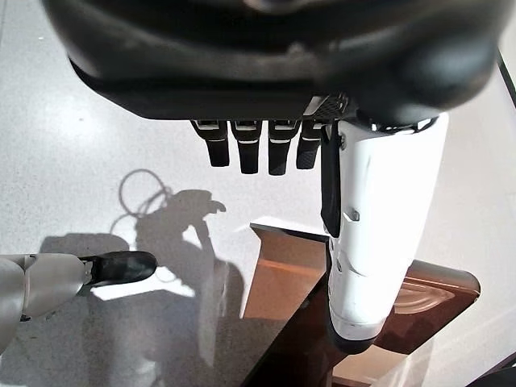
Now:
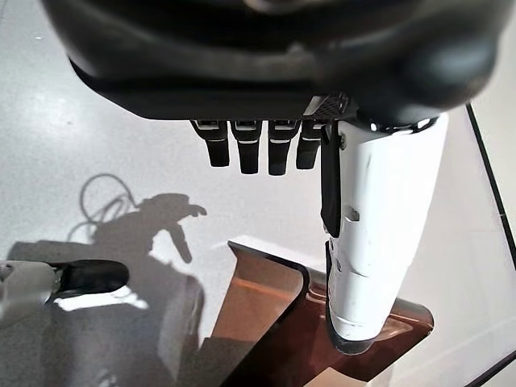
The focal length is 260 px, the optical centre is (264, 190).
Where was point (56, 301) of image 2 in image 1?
[91, 293]
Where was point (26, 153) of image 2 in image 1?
[44, 154]
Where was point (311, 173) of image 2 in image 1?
hidden
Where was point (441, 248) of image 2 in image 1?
[477, 213]
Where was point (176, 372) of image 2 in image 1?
[213, 354]
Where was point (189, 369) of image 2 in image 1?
[225, 350]
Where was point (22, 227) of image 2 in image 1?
[50, 226]
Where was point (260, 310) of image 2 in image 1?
[290, 289]
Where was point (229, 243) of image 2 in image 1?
[251, 225]
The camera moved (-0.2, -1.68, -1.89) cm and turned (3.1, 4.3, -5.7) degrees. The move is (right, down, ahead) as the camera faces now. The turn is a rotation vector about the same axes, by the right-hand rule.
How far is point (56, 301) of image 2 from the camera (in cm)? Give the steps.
Same point in image 1: (91, 293)
Lens distortion: small
Without the rotation = (91, 293) rotated by (-3.1, -4.3, 5.7) degrees = (46, 296)
Shift in x = 46 - 56 = -10 px
Pixels from centre = 46 - 264 = -218 px
Depth = (focal length · move right - pixels from centre · move ahead) / shift = (260 · (-0.2) - (-218) · (-1.89)) / (-10) = (-52 - 412.02) / (-10) = -464.02 / (-10) = 46.4 cm
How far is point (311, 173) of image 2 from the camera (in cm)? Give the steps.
Same point in image 1: hidden, so can't triangulate
Depth ≈ 78.5 cm
